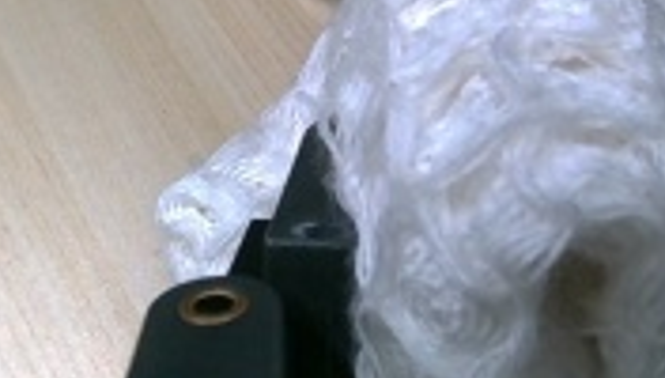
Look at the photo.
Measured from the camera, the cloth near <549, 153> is 65 mm away.
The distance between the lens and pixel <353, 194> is 80 mm.
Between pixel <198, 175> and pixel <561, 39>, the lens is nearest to pixel <561, 39>.
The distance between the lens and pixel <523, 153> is 66 mm.
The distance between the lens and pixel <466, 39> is 73 mm.
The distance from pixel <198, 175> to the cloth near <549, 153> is 61 mm.
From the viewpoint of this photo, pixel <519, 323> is 68 mm away.
